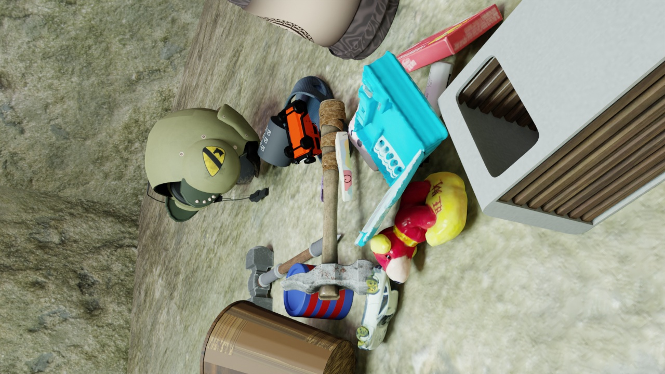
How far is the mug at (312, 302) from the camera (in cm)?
70.5
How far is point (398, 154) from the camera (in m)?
0.464
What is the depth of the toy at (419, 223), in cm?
53.6
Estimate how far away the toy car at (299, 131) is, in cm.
76.2
